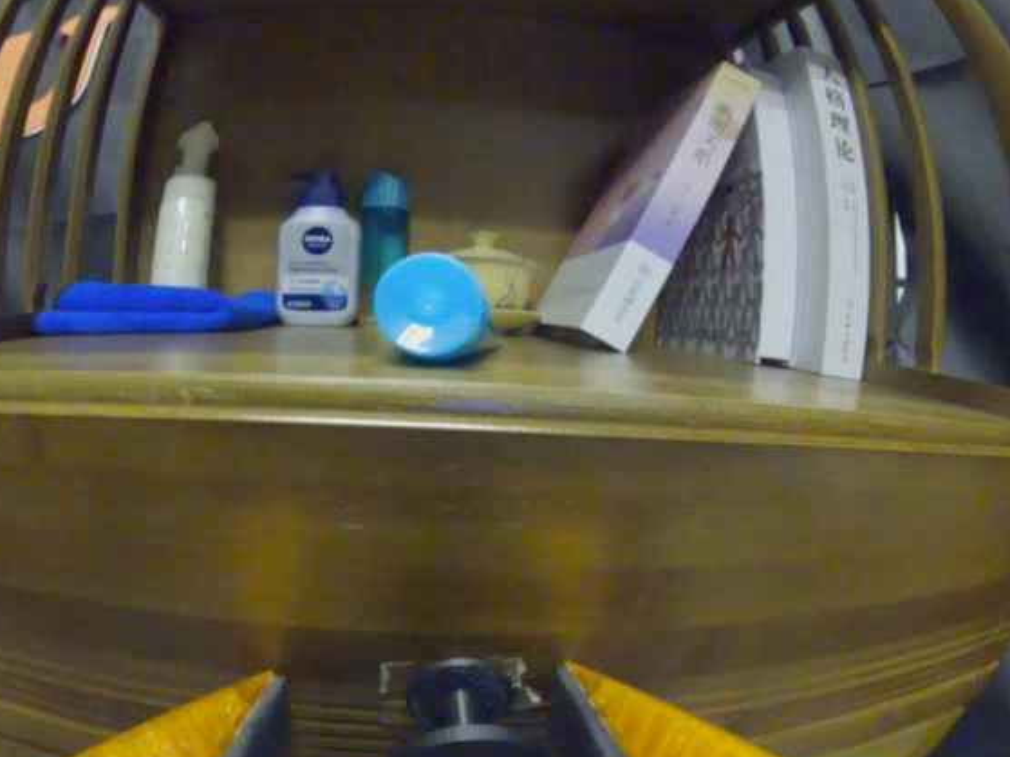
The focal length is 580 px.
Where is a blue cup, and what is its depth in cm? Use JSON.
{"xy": [430, 308], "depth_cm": 14.9}
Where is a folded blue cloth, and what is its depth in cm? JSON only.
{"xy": [143, 300], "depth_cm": 31.6}
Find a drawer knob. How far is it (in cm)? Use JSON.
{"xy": [467, 741], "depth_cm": 10.0}
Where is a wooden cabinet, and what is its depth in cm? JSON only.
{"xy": [425, 533], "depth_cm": 12.5}
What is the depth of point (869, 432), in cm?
12.3
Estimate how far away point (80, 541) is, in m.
0.12
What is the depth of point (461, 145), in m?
0.42
